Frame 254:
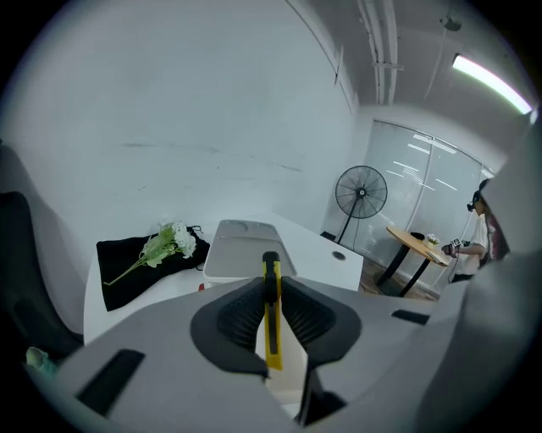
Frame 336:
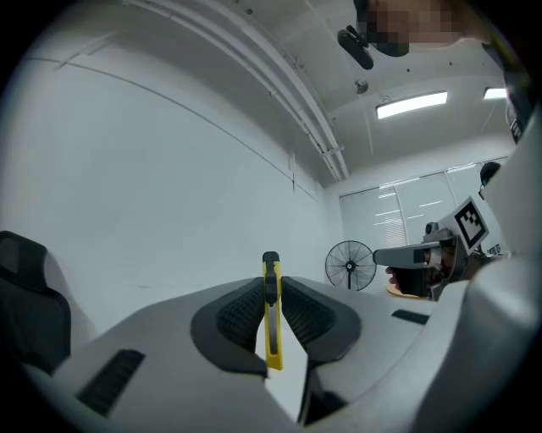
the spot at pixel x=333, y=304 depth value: 0.2 ft.
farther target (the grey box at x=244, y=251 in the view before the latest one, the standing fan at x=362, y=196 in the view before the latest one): The standing fan.
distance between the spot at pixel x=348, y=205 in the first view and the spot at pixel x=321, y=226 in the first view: 1.8 ft.
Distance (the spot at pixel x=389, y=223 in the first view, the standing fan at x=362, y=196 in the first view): 2.5 ft.
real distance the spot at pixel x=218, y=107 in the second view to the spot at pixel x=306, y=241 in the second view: 5.4 ft.
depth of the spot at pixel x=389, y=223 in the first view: 5.6 ft.
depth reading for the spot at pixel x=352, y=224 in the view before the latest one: 6.8 ft.
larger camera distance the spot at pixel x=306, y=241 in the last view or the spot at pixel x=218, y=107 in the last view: The spot at pixel x=306, y=241 in the last view.
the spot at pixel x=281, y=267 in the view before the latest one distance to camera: 0.9 ft.
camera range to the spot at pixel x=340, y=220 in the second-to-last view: 7.1 ft.
